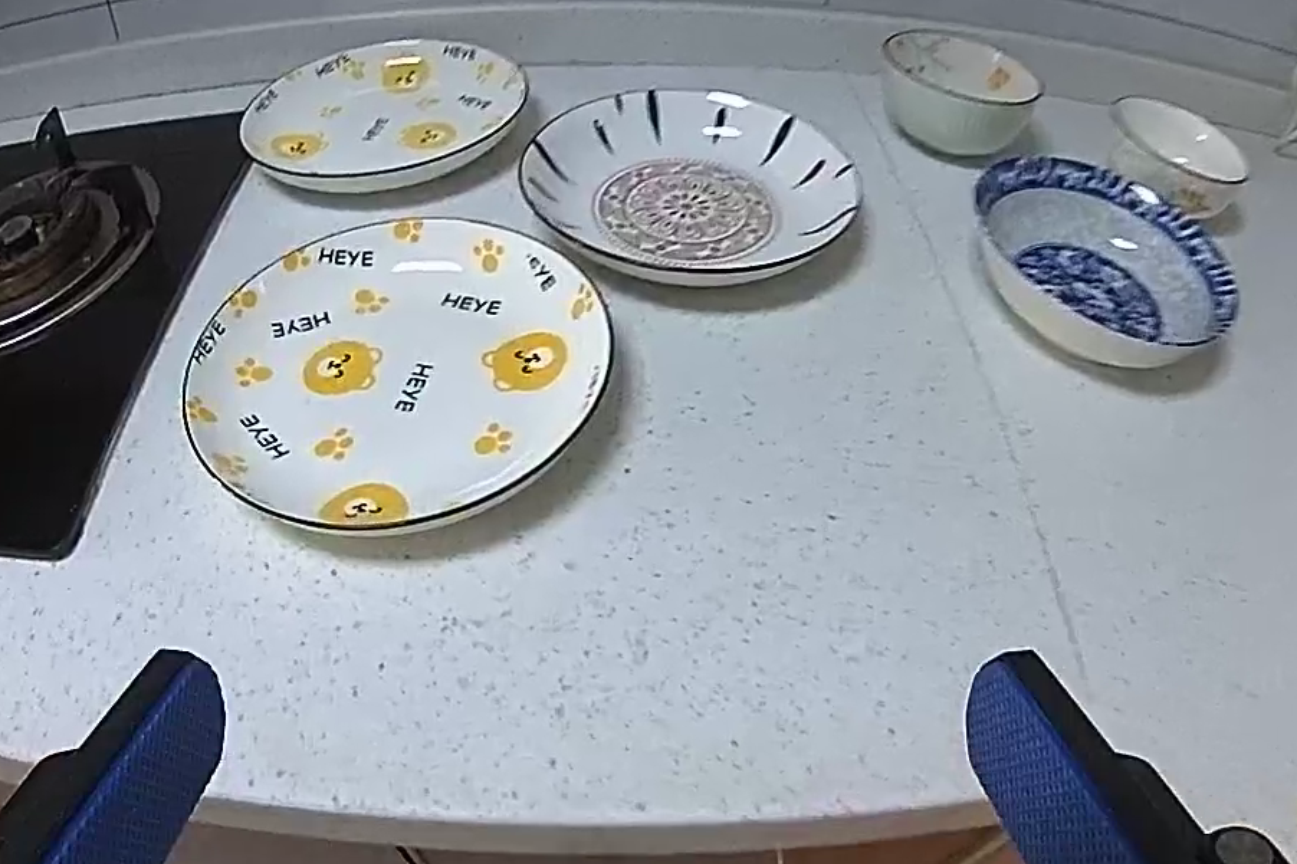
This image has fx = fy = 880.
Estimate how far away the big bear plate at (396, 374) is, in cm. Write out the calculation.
Physical size ≈ 18.7 cm
Edges: (183, 421), (614, 332)
Size in the image = √((614 - 183)² + (421 - 332)²) = 440 px
Depth = focal length · physical size / size in the image = 880 · 18.7 / 440 = 37.4 cm
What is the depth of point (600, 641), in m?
0.304
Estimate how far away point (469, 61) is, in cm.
56.9
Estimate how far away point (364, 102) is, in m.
0.563
